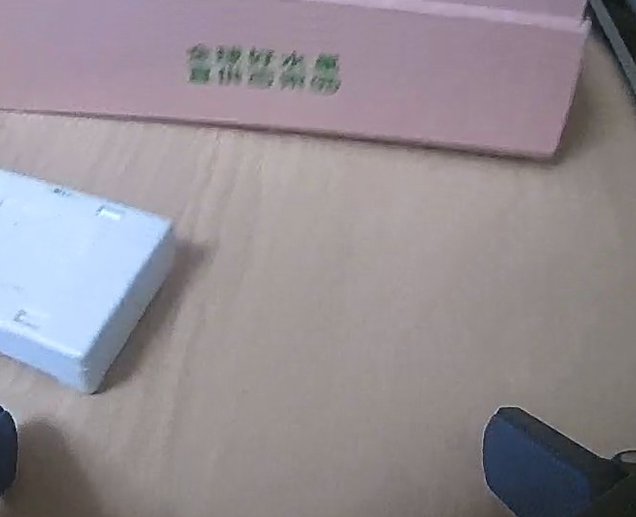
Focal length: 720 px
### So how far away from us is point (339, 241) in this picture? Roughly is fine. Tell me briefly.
The estimated depth of point (339, 241) from the camera is 0.21 m.

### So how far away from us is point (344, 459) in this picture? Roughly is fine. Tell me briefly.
The estimated depth of point (344, 459) from the camera is 0.16 m.

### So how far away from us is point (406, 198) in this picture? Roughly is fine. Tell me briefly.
The estimated depth of point (406, 198) from the camera is 0.22 m.

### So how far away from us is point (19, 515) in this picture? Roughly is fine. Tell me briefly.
The estimated depth of point (19, 515) from the camera is 0.14 m.

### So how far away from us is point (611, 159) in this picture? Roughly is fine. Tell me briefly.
The estimated depth of point (611, 159) from the camera is 0.25 m.

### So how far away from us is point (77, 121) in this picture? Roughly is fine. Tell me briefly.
The estimated depth of point (77, 121) from the camera is 0.24 m.

